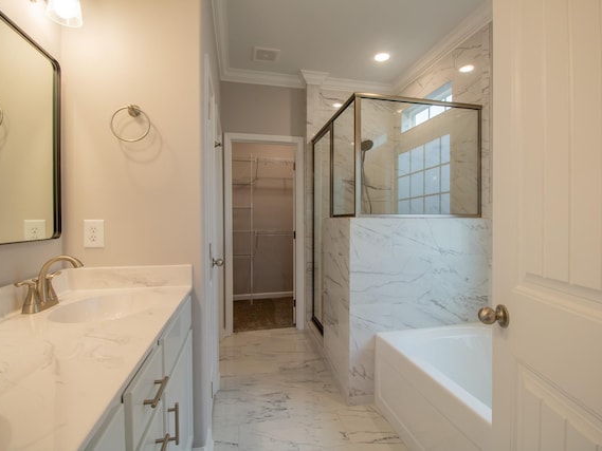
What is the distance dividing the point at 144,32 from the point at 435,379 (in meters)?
2.15

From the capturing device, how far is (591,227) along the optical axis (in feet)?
1.84

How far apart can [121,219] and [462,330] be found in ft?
7.07

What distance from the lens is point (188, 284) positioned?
1.43 m

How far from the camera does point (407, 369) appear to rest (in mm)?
1601

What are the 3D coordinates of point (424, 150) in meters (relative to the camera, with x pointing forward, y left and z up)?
(2.37, -1.02, 0.62)

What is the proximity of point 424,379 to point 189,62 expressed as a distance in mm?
1940

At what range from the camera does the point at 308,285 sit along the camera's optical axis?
3.19 m

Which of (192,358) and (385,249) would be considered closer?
(192,358)

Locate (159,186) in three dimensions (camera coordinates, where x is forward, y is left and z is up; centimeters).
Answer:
(142, 67, 19)

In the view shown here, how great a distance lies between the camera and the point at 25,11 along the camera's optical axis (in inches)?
45.0

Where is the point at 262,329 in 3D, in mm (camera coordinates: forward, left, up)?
(3269, 412, -1144)

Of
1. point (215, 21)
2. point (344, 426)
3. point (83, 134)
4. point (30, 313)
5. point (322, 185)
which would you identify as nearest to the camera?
point (30, 313)

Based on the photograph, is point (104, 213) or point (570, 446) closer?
point (570, 446)

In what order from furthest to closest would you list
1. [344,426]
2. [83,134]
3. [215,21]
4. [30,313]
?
[215,21], [344,426], [83,134], [30,313]

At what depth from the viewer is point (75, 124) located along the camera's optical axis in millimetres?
1366

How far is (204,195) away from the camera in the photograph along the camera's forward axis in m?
1.55

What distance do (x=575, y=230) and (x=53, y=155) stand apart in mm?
1784

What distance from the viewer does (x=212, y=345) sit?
6.38 feet

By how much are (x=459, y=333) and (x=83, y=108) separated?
2.47 metres

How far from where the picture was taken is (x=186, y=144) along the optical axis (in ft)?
4.72

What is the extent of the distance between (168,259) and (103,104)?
0.76 metres

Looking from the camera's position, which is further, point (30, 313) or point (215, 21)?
point (215, 21)
